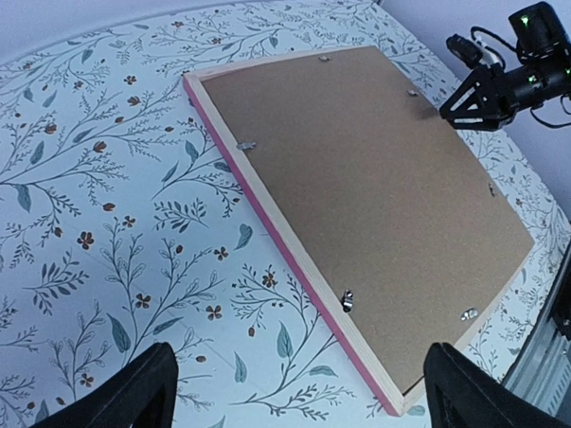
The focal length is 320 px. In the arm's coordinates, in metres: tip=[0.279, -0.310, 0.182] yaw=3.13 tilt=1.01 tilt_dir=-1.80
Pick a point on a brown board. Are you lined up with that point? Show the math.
Brown board: pixel (377, 205)
Going straight down, the gripper lands at: (234, 366)
Gap right in the image ≈ 0.142 m
Gap up in the image ≈ 0.169 m
Image right, in the arm's axes = (cos(yaw), sin(yaw)) = (cos(3.13), sin(3.13)) = (-1.000, 0.012)
Image up, in the arm's axes = (-sin(yaw), cos(yaw)) = (-0.012, -1.000)
Move = gap right × image right + gap up × image up = 0.142 × (-1.000, 0.012) + 0.169 × (-0.012, -1.000) = (-0.144, -0.167) m
Goal = tip + move = (0.279, -0.310) + (-0.144, -0.167) = (0.135, -0.477) m
Length of the move = √((-0.144)² + (-0.167)²) = 0.221 m
Lined up (within 0.02 m)? 0.221 ≥ 0.02, so no
